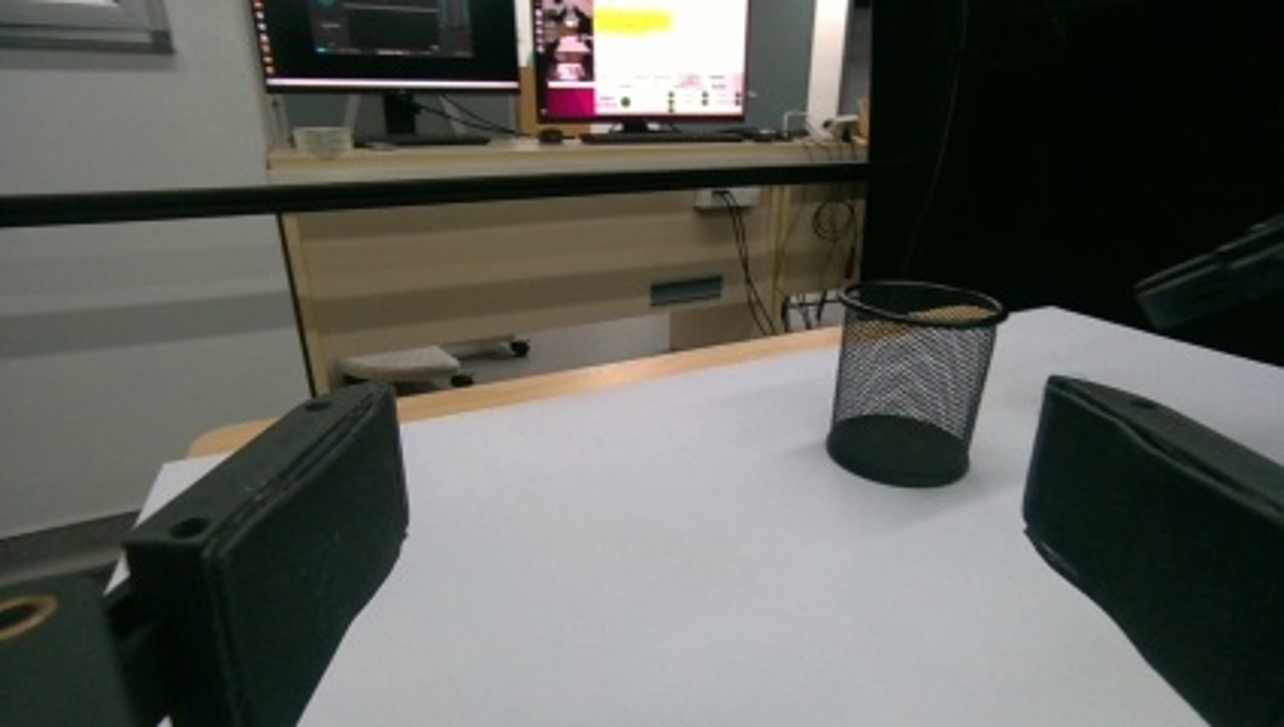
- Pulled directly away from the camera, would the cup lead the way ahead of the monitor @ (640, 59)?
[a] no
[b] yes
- a
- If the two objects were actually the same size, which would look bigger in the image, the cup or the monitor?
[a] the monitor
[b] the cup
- b
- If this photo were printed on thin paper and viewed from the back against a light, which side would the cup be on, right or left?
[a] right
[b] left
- b
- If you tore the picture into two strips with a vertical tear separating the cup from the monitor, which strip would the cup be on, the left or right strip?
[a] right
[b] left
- a
